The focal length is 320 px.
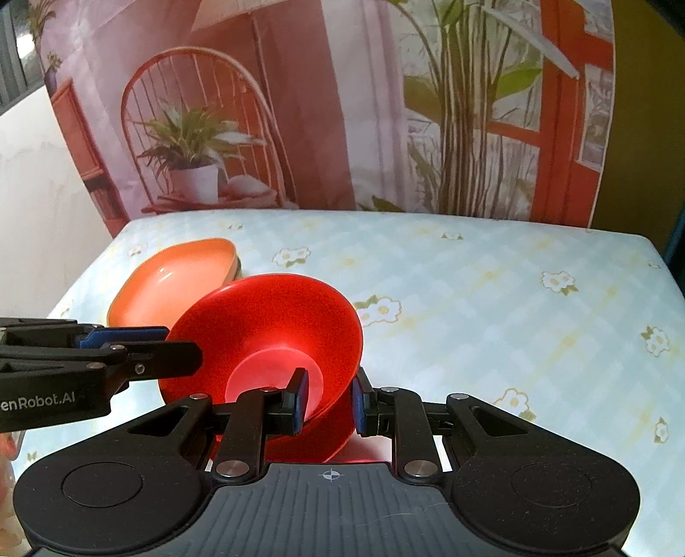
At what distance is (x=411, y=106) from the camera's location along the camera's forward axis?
0.36m

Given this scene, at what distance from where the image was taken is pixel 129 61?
1.324 feet

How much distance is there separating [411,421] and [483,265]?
291mm

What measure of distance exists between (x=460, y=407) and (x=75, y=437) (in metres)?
0.36

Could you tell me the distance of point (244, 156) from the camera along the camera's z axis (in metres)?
0.51

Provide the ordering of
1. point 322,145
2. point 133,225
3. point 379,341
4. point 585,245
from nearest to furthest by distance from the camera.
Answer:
1. point 379,341
2. point 585,245
3. point 322,145
4. point 133,225

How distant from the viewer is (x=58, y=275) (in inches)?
33.29

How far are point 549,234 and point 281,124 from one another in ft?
1.40

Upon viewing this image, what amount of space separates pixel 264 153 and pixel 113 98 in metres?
0.41

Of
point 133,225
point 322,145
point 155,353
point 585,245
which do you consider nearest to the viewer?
point 155,353

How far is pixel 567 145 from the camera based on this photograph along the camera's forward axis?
30.0 centimetres

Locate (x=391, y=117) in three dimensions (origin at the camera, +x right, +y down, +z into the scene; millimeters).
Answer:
(89, -254, 389)

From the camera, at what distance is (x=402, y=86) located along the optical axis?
13.71 inches

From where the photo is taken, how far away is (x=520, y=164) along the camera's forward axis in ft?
1.15

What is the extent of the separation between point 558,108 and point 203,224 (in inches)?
22.11

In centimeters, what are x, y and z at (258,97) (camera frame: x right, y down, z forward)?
(-10.9, -31.6, 42.0)

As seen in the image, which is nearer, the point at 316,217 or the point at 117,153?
the point at 316,217

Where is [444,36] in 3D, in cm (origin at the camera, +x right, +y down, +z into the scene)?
(14.3, -32.3, 27.2)

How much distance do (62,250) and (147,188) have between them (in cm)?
54.3

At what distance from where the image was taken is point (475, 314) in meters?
0.27

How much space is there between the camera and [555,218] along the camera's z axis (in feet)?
1.24

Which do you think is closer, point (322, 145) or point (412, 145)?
point (412, 145)
